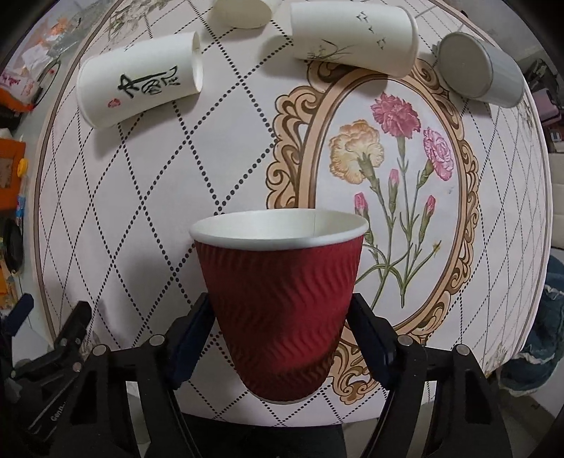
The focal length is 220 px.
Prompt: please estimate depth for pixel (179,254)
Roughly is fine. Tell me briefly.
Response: Along the camera's viewing axis, pixel (179,254) is 6 inches out.

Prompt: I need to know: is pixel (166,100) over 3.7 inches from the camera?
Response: Yes.

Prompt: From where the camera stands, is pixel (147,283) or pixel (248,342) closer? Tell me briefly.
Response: Depth-wise, of pixel (147,283) and pixel (248,342), the nearer is pixel (248,342).

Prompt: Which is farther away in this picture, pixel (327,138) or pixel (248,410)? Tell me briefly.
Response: Of pixel (327,138) and pixel (248,410), the one with the larger depth is pixel (248,410).

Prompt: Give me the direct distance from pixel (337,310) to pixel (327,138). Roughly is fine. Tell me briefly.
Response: The distance from pixel (337,310) to pixel (327,138) is 5 inches.

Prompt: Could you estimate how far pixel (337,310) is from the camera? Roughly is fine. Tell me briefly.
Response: The depth of pixel (337,310) is 3 inches.

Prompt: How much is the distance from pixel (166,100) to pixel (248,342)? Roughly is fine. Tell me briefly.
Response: The straight-line distance between pixel (166,100) and pixel (248,342) is 7 inches.

